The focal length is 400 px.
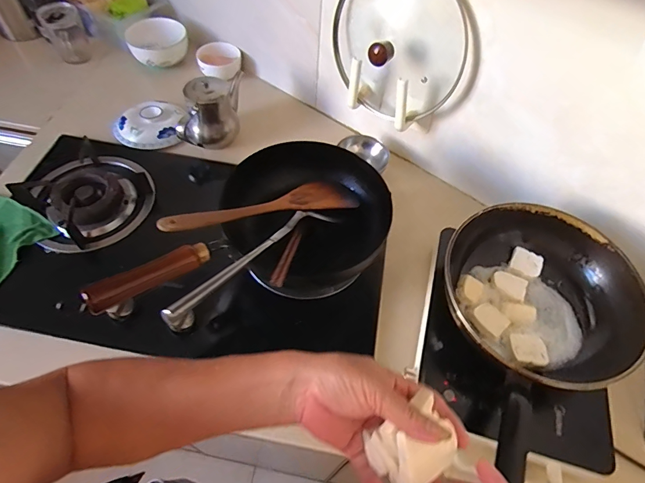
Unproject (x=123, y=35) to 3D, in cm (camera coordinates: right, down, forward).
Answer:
(-53.2, -55.1, 106.9)

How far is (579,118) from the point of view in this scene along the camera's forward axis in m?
0.62

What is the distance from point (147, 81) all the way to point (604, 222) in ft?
3.67

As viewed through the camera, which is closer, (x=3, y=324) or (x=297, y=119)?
(x=3, y=324)

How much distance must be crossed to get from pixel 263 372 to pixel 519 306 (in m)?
0.46

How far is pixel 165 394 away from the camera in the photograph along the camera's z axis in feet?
1.10

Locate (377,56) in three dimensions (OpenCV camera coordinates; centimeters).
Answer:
(9.6, -32.2, 69.7)

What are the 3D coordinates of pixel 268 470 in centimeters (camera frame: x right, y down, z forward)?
(-16.9, 72.1, 125.7)

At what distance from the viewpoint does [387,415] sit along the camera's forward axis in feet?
1.02

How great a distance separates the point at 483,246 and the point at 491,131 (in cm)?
23.4

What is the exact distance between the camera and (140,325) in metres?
0.69

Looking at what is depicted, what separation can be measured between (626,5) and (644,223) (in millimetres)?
355

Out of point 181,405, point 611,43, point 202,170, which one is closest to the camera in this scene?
point 181,405

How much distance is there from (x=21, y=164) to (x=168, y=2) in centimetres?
59.0

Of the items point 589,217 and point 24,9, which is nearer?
point 589,217

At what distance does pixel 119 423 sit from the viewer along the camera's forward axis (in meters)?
0.33

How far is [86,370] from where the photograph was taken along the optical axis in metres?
0.35

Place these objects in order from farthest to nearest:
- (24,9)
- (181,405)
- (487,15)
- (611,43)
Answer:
(24,9)
(487,15)
(611,43)
(181,405)

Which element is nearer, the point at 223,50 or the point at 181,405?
the point at 181,405

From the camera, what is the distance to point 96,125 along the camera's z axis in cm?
102.7

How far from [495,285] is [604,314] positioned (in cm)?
14.9

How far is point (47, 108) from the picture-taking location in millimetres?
1150

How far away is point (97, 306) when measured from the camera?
457 millimetres
